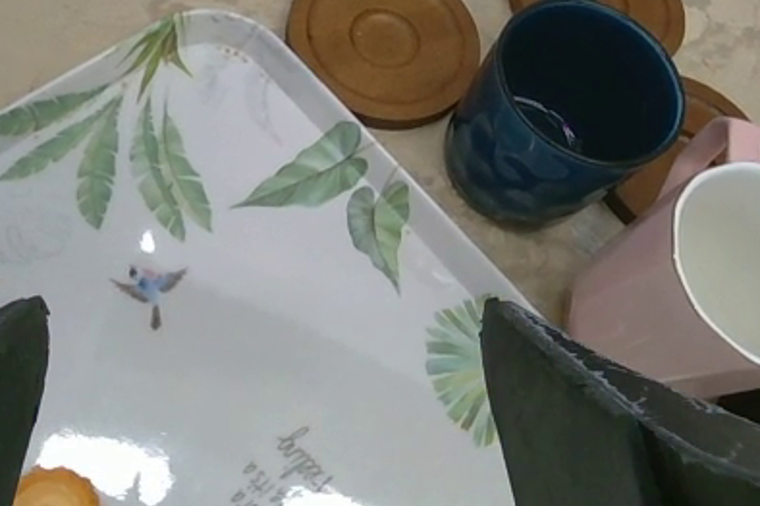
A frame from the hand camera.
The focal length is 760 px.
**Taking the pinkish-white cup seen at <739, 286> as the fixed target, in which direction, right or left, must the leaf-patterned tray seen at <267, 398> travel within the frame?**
right

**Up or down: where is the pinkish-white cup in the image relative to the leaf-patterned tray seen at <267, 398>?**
up

